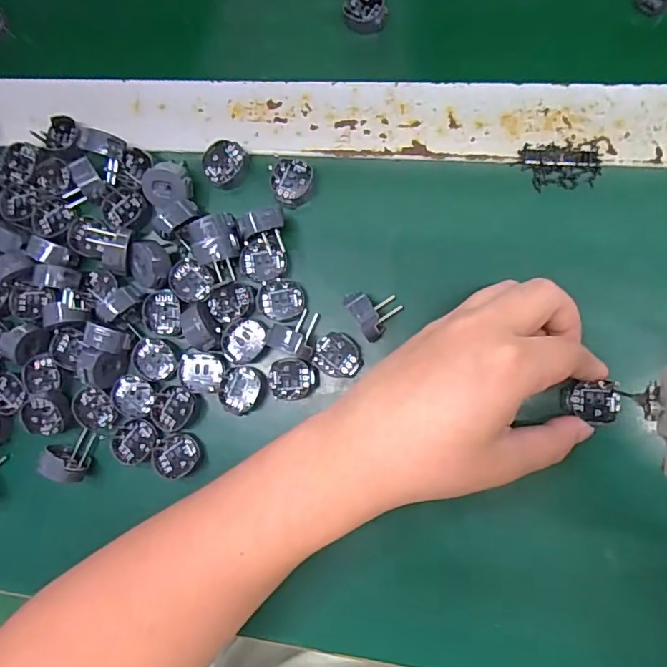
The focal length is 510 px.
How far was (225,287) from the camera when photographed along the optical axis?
31.5cm

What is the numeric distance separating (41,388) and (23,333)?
0.037 meters

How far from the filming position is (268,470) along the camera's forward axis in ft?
0.803

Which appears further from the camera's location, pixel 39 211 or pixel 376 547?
pixel 39 211

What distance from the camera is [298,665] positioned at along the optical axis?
1.057 ft

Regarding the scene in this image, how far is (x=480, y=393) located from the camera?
224 millimetres

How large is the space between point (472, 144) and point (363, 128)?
0.222 feet

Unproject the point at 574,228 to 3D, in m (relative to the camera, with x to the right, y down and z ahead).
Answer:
(0.141, -0.061, 0.296)

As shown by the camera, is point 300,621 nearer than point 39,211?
Yes

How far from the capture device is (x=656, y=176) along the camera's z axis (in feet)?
0.946

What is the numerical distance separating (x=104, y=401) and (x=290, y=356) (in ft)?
0.402

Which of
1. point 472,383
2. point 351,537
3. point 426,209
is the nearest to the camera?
point 472,383

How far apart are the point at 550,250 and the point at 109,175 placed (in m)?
0.277

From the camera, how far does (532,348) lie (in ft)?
0.741

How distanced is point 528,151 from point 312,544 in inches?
9.82

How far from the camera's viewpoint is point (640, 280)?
0.943ft

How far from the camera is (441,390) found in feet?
0.748

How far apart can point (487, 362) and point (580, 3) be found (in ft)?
0.871

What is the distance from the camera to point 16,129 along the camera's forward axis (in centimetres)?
34.6

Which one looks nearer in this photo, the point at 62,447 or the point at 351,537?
the point at 351,537

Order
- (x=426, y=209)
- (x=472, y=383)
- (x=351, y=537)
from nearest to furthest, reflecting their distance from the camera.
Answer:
(x=472, y=383), (x=351, y=537), (x=426, y=209)

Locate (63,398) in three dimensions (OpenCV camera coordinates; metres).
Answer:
(-0.173, 0.042, 0.325)

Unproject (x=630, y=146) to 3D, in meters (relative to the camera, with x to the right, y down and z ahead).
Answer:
(0.171, -0.108, 0.291)
